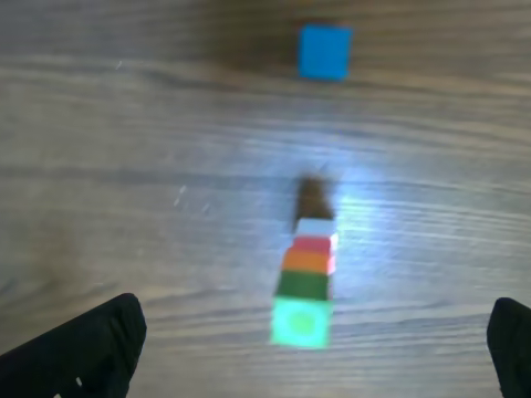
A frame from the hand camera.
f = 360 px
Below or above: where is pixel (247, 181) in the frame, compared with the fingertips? above
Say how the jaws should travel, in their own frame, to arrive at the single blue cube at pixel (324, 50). right: 3 mm; up: 53 mm; forward: 143 mm
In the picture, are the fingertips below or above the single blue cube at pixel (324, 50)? below
